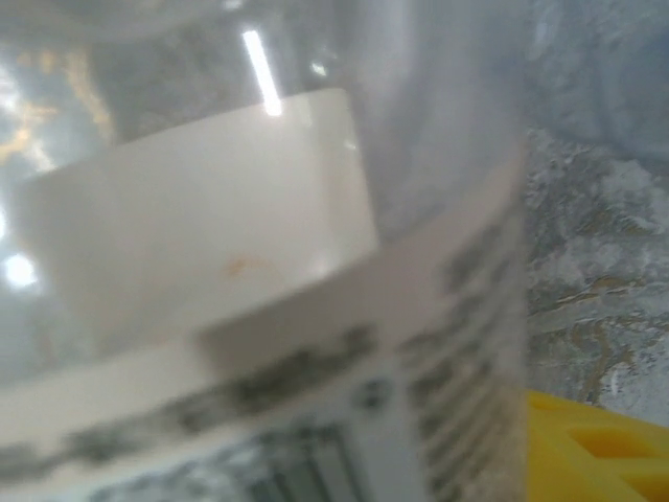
[INFO] camera depth of pixel (420, 67) (centimeters): 6.7
[INFO] depth at pixel (650, 447) (centimeters): 6.4
[INFO] pixel (586, 21) depth (from camera) (centimeters): 6.6
[INFO] sensor-to-pixel (69, 110) distance (centimeters): 6.2
